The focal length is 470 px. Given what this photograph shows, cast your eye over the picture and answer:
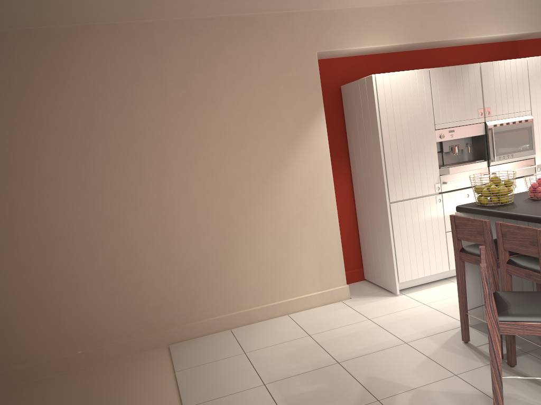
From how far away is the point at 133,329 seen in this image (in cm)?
439

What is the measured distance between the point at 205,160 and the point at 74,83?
4.35ft

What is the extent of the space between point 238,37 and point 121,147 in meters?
1.52

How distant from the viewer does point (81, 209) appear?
13.7 ft

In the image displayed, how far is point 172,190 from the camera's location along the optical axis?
4400 millimetres

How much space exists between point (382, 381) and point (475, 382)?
60 centimetres

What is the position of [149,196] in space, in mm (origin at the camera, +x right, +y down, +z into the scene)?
(-1119, -31, 4342)

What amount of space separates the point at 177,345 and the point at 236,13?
3186 mm

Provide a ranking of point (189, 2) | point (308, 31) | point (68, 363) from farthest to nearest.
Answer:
point (308, 31) → point (68, 363) → point (189, 2)

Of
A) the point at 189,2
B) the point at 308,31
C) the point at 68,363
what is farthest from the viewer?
the point at 308,31

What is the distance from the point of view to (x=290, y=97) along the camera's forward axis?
467 centimetres

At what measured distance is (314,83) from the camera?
15.5 ft

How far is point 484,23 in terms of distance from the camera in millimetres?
5269

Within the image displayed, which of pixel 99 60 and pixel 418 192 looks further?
pixel 418 192

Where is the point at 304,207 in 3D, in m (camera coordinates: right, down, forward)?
(0.34, 0.08, 4.80)

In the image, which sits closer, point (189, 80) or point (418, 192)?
point (189, 80)

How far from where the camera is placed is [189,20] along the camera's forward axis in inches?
170

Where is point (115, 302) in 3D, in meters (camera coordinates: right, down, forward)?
(-1.43, 0.95, 4.32)

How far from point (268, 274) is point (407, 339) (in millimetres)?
1501

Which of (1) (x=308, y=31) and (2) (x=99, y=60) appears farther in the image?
(1) (x=308, y=31)

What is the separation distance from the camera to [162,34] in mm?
4273

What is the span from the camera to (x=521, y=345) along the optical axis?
11.5ft

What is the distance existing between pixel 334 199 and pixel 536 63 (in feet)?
8.91
